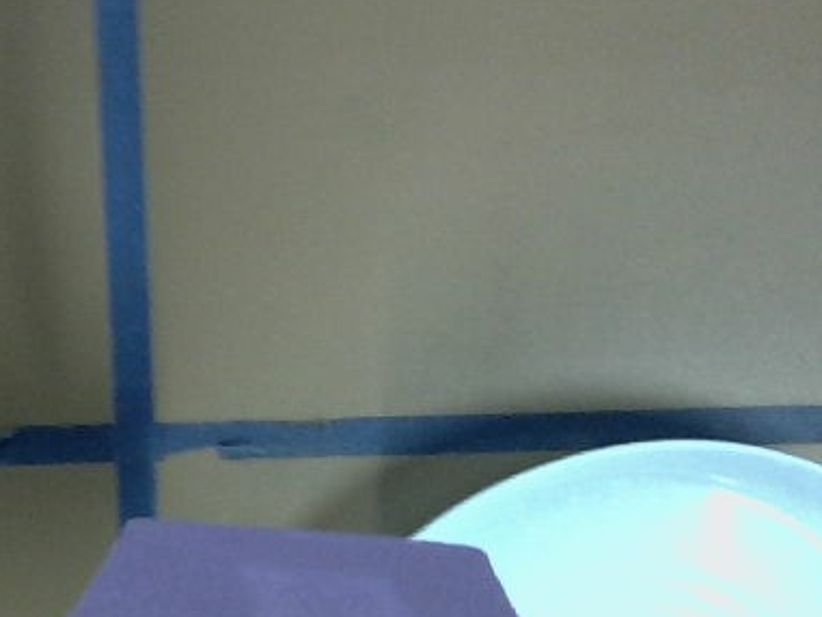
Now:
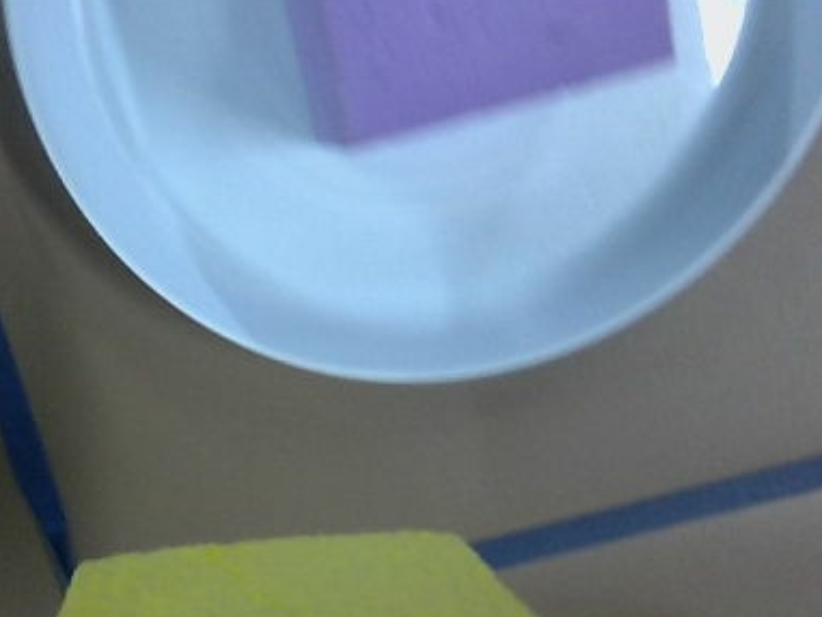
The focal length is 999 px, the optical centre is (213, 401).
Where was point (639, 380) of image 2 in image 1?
out of view
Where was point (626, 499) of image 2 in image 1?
out of view
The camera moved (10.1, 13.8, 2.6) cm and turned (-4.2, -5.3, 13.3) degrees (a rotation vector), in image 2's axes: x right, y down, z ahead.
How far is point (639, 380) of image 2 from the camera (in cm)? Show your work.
Match in image 1: out of view, so can't triangulate
Depth by eye ≈ 26.5 cm
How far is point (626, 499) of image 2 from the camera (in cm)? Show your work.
Match in image 1: out of view, so can't triangulate
Depth by eye ≈ 27.7 cm
